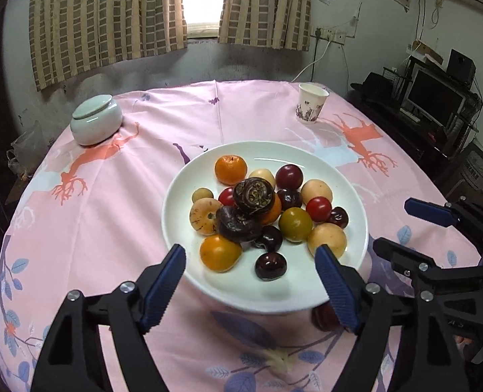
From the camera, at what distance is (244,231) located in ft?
0.640

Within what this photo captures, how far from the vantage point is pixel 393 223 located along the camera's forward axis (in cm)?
25.5

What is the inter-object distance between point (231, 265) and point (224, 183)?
12.4 cm

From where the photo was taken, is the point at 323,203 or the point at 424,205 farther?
the point at 323,203

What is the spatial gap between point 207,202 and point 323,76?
48.19 inches

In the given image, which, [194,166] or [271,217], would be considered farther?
[194,166]

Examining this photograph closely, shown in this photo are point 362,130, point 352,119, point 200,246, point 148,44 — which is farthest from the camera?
point 148,44

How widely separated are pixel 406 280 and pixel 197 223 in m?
0.285

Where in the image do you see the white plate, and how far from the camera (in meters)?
(183, 183), 0.263 meters

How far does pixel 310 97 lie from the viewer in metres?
0.392

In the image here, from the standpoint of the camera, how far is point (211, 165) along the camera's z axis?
0.970 feet

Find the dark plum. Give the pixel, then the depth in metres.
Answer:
(270, 266), 0.193 metres

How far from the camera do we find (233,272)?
210 mm

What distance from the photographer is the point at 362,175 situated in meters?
0.326

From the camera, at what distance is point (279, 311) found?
0.158 meters

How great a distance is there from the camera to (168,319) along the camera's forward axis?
0.172m

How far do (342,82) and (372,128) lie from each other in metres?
0.918

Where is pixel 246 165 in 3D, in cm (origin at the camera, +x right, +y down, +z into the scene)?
(0.8, -4.7, 31.4)

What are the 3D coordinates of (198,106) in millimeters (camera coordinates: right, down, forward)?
(-108, -221, 468)
